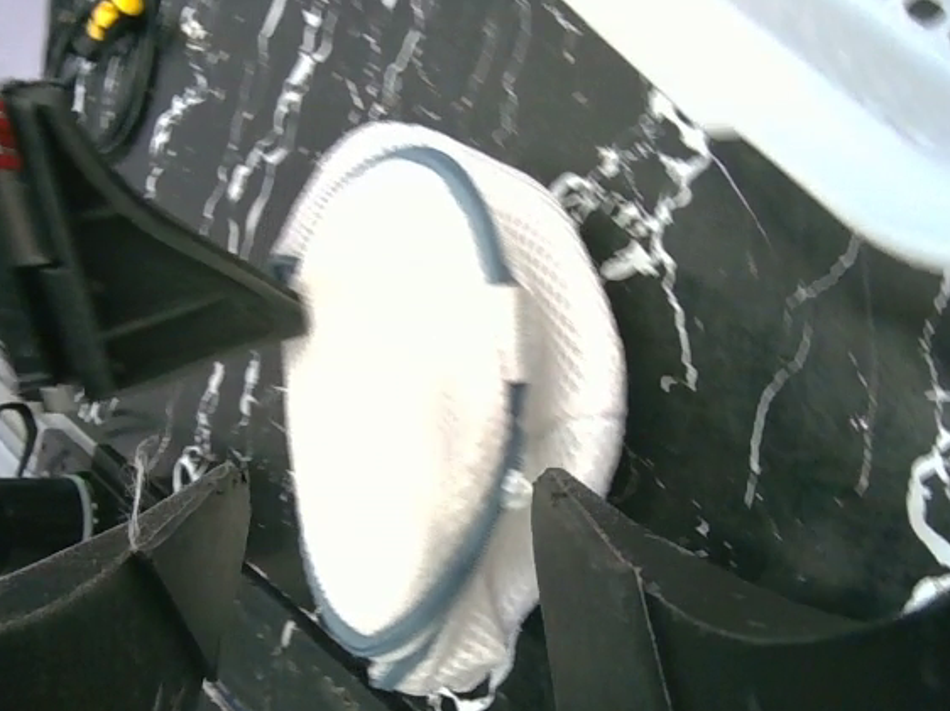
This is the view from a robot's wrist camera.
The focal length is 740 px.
(1) Give the horizontal offset in the image from the fingertips to the white perforated plastic basket @ (932,97).
1) left by 14.2 cm
2) right by 14.2 cm
Solution: 2
(2) Along the approach vector, what's the offset from the TCP to the white perforated plastic basket @ (932,97)?
1) 19.4 cm
2) 9.8 cm
Solution: 2
